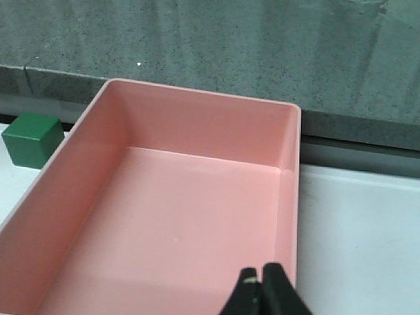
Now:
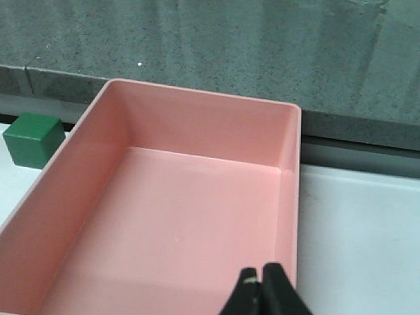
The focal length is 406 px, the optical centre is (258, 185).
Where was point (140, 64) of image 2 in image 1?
[139, 63]
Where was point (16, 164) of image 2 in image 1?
[15, 164]
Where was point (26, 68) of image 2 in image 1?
[25, 68]
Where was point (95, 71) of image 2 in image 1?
[94, 71]
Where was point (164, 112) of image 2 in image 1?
[163, 111]
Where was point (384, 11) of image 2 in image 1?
[384, 10]
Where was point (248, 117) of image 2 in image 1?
[248, 117]
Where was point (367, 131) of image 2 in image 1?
[367, 130]
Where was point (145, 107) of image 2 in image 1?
[144, 106]
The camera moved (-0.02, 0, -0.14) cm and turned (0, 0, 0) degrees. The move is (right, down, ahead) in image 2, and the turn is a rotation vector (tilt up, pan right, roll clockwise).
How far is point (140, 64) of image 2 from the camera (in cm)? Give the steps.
In image 1: (139, 63)
Lens distortion: small
Without the rotation = (139, 63) rotated by (0, 0, 0) degrees = (139, 63)
Shift in x = 139 - 140 = -1 px, too small to triangulate
Depth by eye ~ 55.3 cm
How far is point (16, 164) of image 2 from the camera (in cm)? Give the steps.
In image 1: (15, 164)
Lens distortion: small
Without the rotation = (15, 164) rotated by (0, 0, 0) degrees = (15, 164)
Shift in x = 15 - 16 = -1 px, too small to triangulate
Depth by eye ~ 52.4 cm
